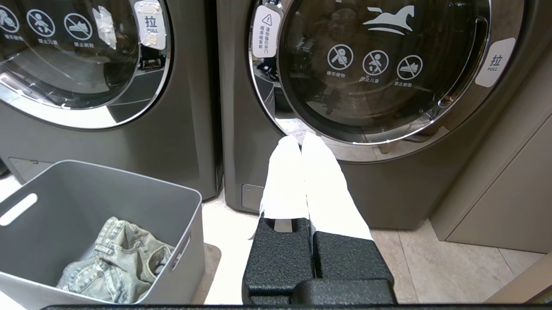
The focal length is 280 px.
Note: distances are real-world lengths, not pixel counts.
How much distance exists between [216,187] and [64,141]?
44.9cm

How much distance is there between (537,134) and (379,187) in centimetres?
38.4

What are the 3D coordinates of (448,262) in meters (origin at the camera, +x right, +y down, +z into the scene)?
(0.544, 0.345, 0.865)

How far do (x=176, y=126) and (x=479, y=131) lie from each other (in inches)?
30.81

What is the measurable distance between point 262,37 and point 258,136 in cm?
25.0

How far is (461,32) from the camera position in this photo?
0.554m

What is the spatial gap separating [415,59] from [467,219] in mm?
564

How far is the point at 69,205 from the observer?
68.4 cm

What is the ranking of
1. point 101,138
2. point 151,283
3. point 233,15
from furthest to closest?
point 101,138 → point 151,283 → point 233,15

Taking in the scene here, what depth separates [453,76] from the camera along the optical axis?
0.607m

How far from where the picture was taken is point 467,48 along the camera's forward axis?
57.2cm

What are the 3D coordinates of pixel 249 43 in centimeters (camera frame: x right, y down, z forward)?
(-5.7, -23.2, 58.3)

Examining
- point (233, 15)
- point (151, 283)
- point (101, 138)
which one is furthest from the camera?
point (101, 138)

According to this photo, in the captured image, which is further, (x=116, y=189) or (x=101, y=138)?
(x=101, y=138)

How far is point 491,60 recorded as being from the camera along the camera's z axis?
1.858 ft

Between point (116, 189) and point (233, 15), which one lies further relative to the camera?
point (116, 189)

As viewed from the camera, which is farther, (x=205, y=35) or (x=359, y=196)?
(x=359, y=196)

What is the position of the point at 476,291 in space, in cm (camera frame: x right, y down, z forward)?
(58.7, 40.5, 80.1)

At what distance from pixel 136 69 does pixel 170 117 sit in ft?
0.466

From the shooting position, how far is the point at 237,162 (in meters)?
0.797

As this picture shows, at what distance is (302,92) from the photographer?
0.647 m

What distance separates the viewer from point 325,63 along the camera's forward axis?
23.64 inches

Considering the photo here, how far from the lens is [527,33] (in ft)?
1.779
